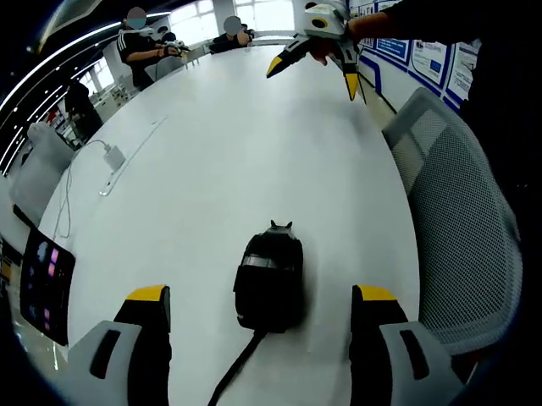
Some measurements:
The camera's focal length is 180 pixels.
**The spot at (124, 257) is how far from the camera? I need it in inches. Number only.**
8.1

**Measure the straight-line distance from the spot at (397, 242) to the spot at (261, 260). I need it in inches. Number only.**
7.9

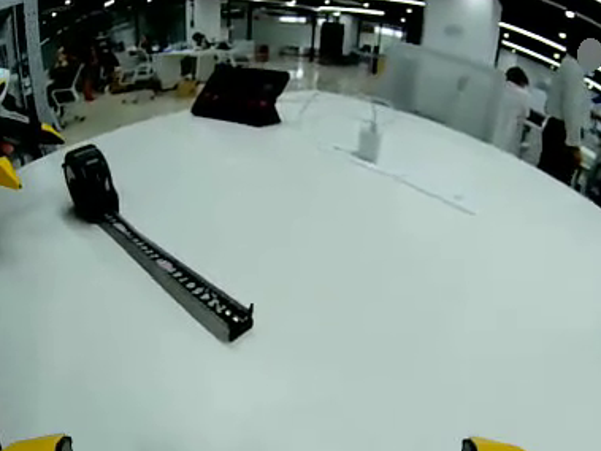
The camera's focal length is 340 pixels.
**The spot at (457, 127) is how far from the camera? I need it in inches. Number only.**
41.1

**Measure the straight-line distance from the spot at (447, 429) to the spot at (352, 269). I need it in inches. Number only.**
6.7

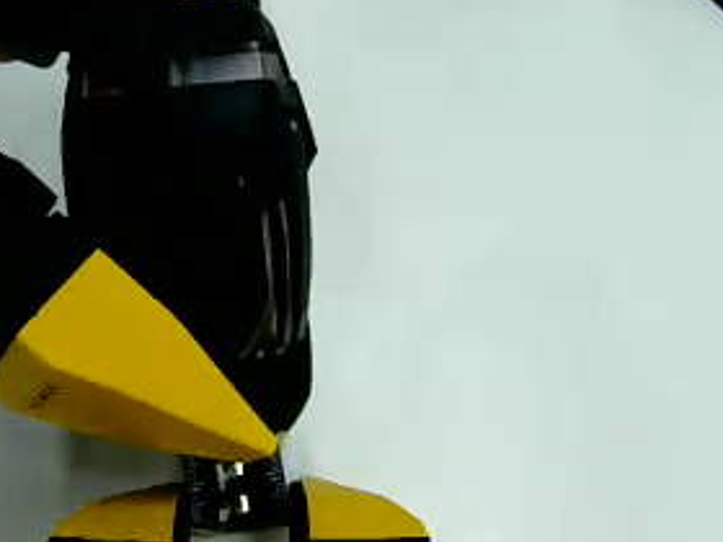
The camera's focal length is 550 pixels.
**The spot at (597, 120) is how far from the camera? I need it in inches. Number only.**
8.5

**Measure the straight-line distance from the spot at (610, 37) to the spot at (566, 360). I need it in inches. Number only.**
7.4

